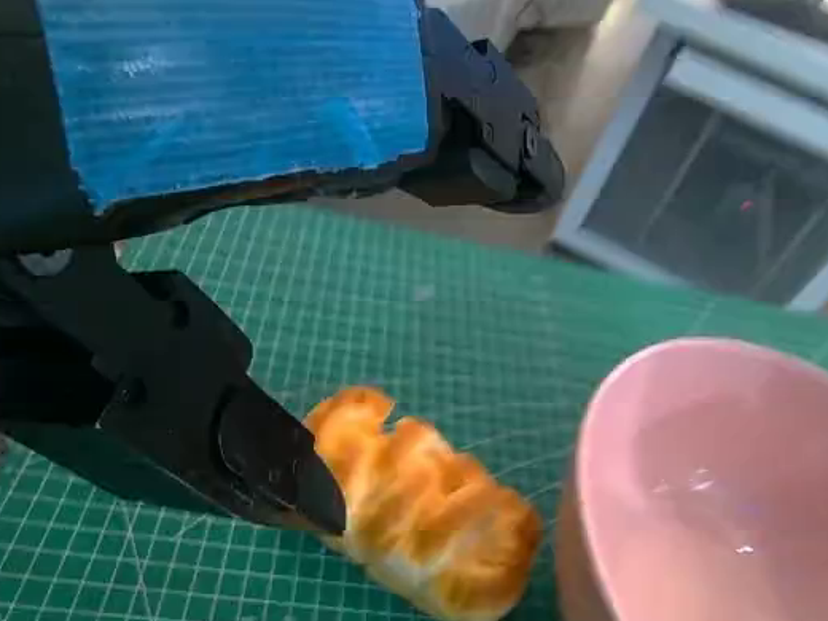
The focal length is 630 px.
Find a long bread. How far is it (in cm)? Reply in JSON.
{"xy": [427, 524], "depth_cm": 24.5}
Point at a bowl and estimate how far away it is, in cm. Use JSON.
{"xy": [753, 491], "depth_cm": 30.5}
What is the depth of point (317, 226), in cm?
42.1
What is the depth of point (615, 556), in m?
0.281
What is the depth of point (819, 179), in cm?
119.6
